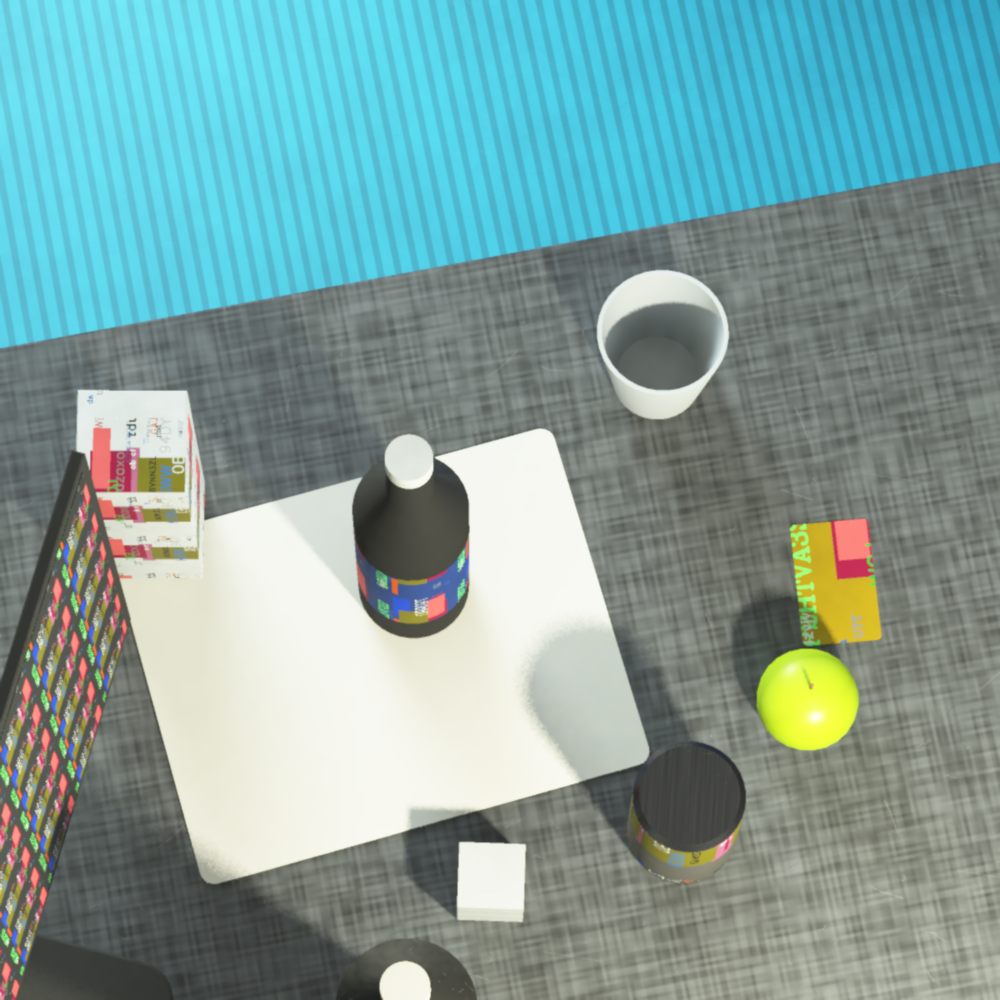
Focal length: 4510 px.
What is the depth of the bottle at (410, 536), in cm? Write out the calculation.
Actual size ≈ 7.4 cm
Edge pixels: (354, 536), (469, 536)
Size in the image = 469 − 354 = 115 px
Distance = focal length × actual size ÷ size in the image = 4510 × 7.4 ÷ 115 = 290.2 cm
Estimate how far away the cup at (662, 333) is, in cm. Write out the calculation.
Actual size ≈ 9.5 cm
Edge pixels: (641, 274), (689, 405)
Size in the image = √((689 − 641)² + (405 − 274)²) = 140 px
Distance = focal length × actual size ÷ size in the image = 4510 × 9.5 ÷ 140 = 306.0 cm
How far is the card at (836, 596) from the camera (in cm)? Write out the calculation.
Actual size ≈ 8.5 cm
Edge pixels: (828, 522), (842, 642)
Size in the image = √((842 − 828)² + (642 − 522)²) = 121 px
Distance = focal length × actual size ÷ size in the image = 4510 × 8.5 ÷ 121 = 316.8 cm
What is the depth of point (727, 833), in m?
2.931
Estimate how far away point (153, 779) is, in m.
3.048
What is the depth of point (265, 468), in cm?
311.0
